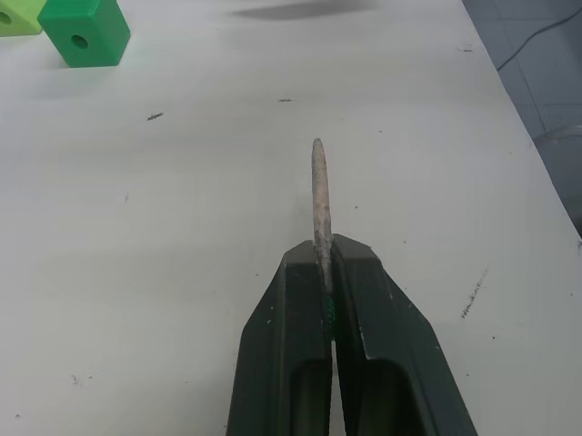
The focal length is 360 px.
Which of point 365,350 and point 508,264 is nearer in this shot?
point 365,350

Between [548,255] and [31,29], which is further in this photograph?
[31,29]

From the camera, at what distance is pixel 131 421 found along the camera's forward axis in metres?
0.10

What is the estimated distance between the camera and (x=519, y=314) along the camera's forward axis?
0.11m

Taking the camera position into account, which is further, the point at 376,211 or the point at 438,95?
the point at 438,95

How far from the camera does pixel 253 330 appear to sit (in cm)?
6.8

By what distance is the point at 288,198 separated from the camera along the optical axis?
5.48 inches

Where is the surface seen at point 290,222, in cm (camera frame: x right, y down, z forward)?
(0.0, 0.2, 13.3)

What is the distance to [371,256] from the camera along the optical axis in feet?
0.26

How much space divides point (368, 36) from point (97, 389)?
200mm

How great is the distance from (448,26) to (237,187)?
15.1cm

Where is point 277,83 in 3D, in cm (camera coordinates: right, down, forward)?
(-0.7, -6.7, 17.8)

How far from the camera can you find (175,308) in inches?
4.68

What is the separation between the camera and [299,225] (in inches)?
5.22

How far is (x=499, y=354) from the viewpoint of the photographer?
10.5 centimetres

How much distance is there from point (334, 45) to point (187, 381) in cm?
17.3

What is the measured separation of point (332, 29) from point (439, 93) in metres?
0.07

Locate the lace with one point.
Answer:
(319,194)
